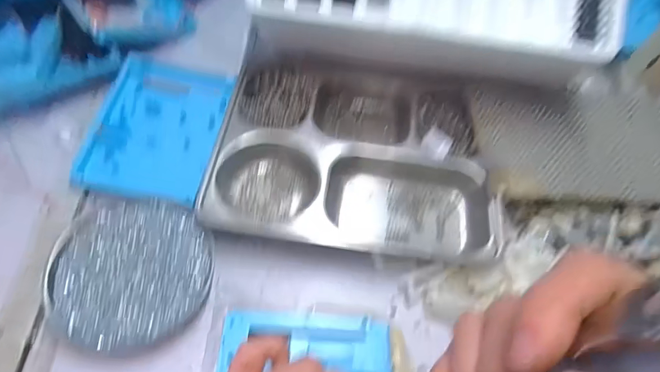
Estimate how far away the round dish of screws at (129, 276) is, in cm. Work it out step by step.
Edge pixels: (44, 275), (213, 275)
Physical size ~ 14.9 cm
Size in pixels = 213 - 44 = 169 px
Focal length ~ 430 px
Distance from the camera = focal length * physical size / size in pixels = 430 * 14.9 / 169 = 37.9 cm
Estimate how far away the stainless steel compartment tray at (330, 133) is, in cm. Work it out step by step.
Edge pixels: (208, 163), (503, 234)
Physical size ~ 31.5 cm
Size in pixels = sqrt((503 - 208)**2 + (234 - 163)**2) = 303 px
Distance from the camera = focal length * physical size / size in pixels = 430 * 31.5 / 303 = 44.7 cm
